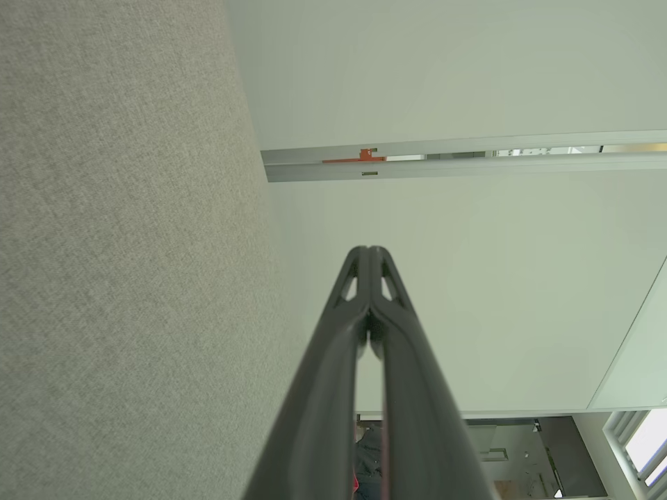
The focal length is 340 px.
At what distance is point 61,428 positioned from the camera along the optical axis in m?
0.16

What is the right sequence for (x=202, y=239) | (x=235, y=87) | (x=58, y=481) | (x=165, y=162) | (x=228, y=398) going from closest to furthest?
(x=58, y=481), (x=165, y=162), (x=202, y=239), (x=228, y=398), (x=235, y=87)

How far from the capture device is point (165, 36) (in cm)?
22.9

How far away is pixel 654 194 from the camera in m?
0.63

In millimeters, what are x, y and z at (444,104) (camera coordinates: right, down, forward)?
(214, -281, 626)

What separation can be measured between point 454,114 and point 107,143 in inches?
24.13

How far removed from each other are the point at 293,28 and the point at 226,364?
0.57m

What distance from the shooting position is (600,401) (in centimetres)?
97.0

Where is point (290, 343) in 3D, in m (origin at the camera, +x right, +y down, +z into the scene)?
(-0.060, 0.132, 0.487)

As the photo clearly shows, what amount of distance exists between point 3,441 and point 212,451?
6.78 inches

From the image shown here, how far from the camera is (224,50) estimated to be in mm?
317

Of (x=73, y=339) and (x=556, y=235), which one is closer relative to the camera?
(x=73, y=339)

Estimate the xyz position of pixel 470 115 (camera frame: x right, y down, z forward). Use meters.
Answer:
(0.267, -0.263, 0.629)

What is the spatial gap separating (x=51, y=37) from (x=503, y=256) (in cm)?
82.8

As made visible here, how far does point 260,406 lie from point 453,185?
57.0 cm

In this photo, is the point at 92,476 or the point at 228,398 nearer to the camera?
the point at 92,476

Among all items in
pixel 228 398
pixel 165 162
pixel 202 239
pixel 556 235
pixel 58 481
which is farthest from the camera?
pixel 556 235

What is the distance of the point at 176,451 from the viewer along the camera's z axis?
0.24 metres

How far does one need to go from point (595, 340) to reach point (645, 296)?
0.18 m

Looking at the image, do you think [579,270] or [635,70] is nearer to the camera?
[635,70]

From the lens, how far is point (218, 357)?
0.29m

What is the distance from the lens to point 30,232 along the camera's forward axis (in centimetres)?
14.5

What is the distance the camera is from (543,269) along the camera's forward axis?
0.77 m
